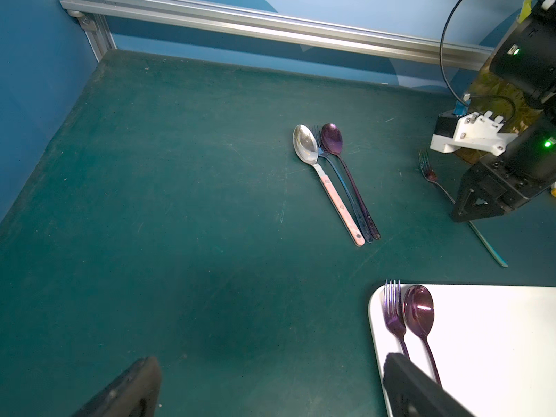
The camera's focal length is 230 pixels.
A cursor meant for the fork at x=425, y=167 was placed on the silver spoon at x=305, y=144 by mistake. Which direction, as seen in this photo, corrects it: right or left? right
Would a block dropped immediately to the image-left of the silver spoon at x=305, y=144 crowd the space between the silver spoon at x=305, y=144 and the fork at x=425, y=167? no
